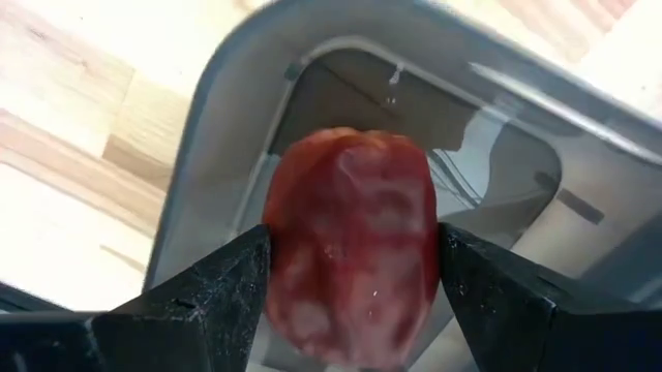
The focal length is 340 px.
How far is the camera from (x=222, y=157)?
0.442ft

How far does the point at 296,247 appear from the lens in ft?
0.323

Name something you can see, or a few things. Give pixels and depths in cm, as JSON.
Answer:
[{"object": "red fruit", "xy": [352, 248], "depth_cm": 9.4}]

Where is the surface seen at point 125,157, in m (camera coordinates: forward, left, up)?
(0.135, 0.082, 0.011)

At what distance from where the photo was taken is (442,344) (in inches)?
7.01

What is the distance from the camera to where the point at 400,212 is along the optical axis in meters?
0.097

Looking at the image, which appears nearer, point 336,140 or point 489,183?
point 336,140

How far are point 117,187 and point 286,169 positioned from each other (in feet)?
0.282

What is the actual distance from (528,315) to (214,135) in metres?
0.115

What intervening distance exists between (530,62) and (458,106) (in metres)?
0.028

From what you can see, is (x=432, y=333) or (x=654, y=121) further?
(x=432, y=333)

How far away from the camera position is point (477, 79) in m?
0.120

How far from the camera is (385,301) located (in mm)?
96

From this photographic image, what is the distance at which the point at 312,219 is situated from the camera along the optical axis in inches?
3.80

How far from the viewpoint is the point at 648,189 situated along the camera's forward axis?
13.8 centimetres

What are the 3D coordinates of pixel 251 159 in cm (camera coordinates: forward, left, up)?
(13.5, 3.1, 1.0)

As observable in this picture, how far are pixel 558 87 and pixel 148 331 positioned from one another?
0.469ft
